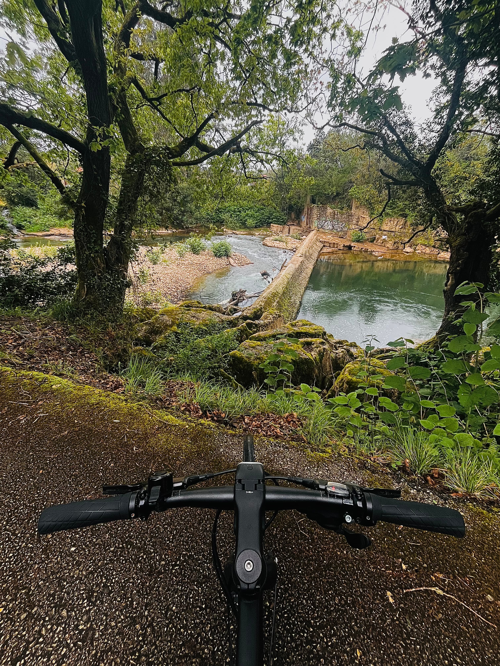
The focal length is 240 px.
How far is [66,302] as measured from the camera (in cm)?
455

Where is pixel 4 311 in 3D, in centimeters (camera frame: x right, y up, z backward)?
(-410, 35, -403)

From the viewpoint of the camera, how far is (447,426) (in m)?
1.61

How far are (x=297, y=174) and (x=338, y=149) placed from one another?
1114 mm

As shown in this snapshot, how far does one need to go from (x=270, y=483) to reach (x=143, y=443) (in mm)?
801

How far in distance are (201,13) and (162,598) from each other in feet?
20.5

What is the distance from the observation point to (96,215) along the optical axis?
441 centimetres

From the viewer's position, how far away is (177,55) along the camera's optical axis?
4.10 m

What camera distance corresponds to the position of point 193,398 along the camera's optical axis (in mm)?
2229

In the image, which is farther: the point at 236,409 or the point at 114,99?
the point at 114,99

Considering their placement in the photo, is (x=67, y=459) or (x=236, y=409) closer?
(x=67, y=459)

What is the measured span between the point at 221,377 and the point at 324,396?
1573mm

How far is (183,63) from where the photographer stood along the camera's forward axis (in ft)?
13.5

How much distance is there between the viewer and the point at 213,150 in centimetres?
562

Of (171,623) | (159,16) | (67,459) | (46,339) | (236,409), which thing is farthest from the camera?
(159,16)

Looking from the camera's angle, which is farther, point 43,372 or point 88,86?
point 88,86

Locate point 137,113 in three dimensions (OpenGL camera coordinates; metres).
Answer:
(-2.63, 5.12, -5.63)

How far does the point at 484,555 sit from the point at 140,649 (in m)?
1.26

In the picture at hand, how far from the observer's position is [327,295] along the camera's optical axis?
12.4 m

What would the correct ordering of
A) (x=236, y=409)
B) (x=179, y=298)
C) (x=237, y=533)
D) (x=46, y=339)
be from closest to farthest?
(x=237, y=533), (x=236, y=409), (x=46, y=339), (x=179, y=298)

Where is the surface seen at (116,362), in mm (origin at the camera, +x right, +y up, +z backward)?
(-1826, -403, -3289)

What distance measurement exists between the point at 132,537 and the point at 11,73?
615 cm

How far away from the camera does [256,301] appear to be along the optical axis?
8.88m
